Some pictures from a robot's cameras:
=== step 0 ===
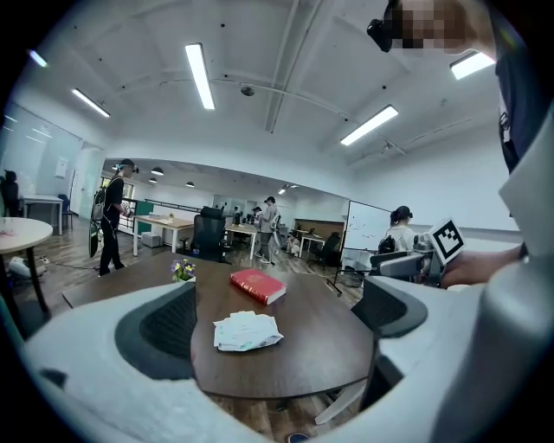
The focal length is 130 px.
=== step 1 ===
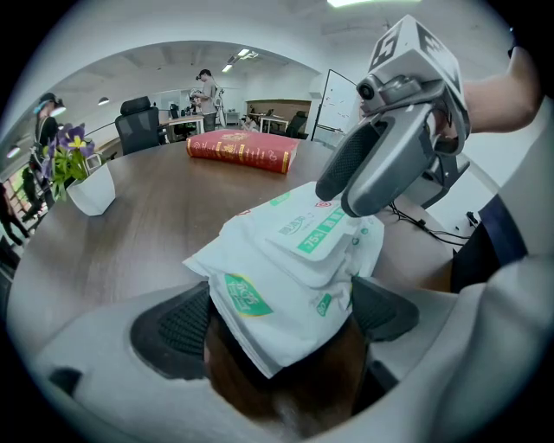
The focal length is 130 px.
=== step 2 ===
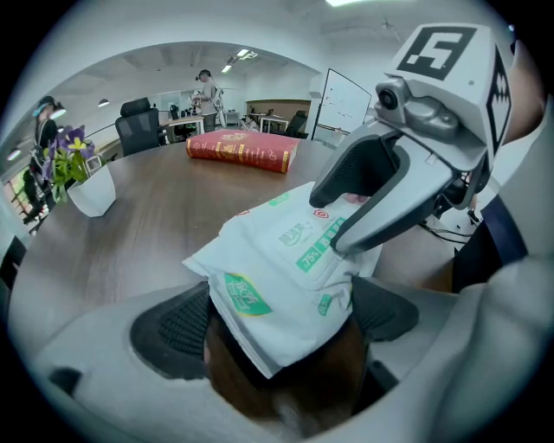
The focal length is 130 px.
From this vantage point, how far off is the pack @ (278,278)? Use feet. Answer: Approx. 0.3 feet
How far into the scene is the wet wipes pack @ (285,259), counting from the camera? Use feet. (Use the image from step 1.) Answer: Approx. 0.3 feet
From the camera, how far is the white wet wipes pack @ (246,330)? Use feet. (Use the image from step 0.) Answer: Approx. 1.1 feet
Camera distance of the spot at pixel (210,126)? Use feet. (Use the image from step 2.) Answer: Approx. 8.5 feet
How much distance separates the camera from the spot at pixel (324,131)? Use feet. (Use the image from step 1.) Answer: Approx. 8.1 feet
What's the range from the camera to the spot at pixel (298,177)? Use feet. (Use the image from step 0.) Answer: Approx. 10.8 feet
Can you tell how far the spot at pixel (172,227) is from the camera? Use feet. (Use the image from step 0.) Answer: Approx. 5.9 feet
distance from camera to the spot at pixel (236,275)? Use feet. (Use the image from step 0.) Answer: Approx. 2.2 feet
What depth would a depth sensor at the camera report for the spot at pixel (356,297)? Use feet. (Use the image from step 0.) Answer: Approx. 6.7 feet
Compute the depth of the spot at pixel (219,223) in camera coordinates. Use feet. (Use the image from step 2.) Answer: Approx. 0.5 feet
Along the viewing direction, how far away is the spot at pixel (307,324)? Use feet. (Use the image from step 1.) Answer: Approx. 0.2 feet
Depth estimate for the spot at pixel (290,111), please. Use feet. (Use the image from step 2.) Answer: Approx. 10.5 feet
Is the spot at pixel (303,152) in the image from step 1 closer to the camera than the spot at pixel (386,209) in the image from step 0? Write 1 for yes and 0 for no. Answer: 1
